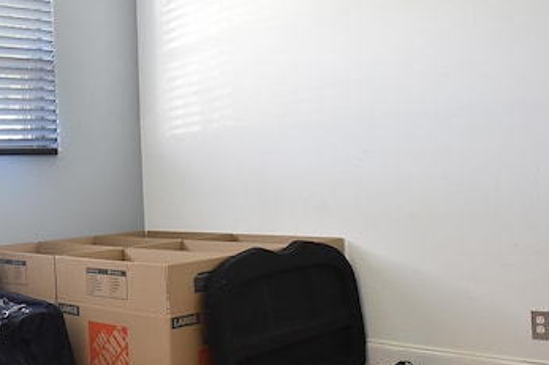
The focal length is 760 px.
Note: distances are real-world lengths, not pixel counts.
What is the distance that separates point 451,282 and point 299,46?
4.33 ft

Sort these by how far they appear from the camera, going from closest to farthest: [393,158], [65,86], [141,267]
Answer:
[141,267], [393,158], [65,86]

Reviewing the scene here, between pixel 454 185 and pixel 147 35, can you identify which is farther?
pixel 147 35

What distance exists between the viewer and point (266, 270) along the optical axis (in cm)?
318

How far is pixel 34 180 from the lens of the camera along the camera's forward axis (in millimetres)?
3967

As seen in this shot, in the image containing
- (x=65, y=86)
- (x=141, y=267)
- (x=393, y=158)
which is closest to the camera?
(x=141, y=267)

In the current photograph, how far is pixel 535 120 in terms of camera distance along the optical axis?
3116mm

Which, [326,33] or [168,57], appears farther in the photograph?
[168,57]

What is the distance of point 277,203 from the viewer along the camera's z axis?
3890 mm

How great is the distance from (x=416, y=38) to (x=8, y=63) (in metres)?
2.05

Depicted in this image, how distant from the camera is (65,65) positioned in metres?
4.13

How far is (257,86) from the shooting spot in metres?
3.93

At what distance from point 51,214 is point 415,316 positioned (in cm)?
195

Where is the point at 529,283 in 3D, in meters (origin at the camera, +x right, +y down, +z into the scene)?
(1.00, 0.40, 3.16)

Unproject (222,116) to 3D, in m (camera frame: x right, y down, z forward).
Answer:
(-0.28, -0.36, 4.09)

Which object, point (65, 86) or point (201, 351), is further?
point (65, 86)

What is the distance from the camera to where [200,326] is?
3.02m

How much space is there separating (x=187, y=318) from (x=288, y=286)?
0.52 m

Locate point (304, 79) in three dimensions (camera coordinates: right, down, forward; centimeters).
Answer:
(14, -50, 376)

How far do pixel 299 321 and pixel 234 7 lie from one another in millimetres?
1706

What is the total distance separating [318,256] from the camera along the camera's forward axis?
3434 mm

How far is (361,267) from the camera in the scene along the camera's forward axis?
11.9ft

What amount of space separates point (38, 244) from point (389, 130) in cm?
186
